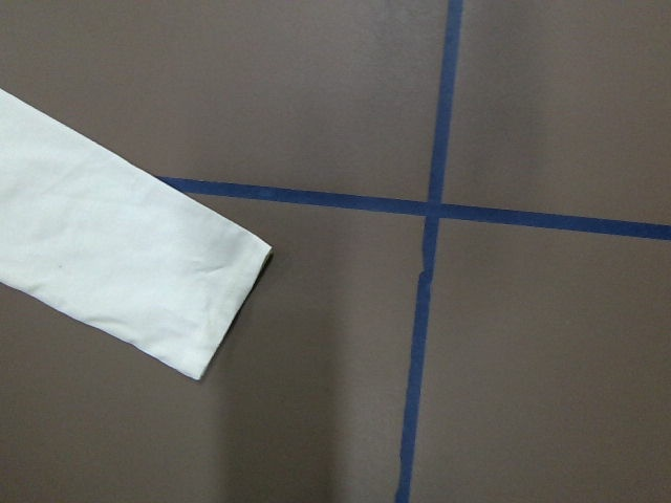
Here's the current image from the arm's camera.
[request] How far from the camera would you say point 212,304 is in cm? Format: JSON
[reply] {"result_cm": 35.7}
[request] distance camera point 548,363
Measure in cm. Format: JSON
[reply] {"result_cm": 33.7}
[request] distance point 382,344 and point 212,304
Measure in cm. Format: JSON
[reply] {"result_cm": 12.7}
